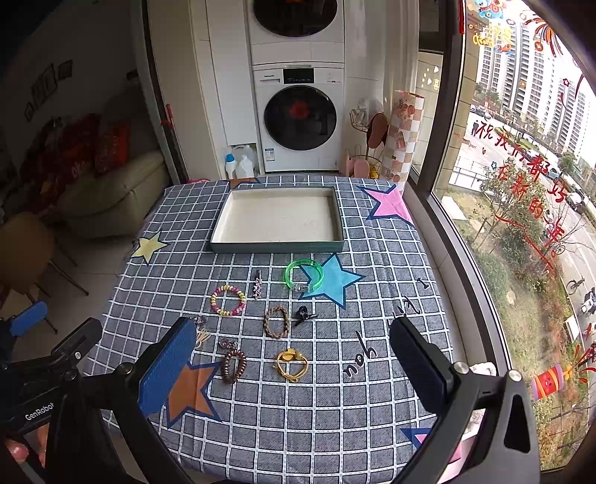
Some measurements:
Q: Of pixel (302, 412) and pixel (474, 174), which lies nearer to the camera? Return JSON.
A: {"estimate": "pixel (302, 412)"}
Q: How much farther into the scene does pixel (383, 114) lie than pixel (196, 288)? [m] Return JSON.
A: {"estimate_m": 0.638}
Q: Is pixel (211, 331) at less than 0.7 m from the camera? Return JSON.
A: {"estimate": true}
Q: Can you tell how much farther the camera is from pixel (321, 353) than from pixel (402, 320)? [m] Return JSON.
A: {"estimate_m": 0.257}
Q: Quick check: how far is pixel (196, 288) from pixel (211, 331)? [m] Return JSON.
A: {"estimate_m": 0.108}
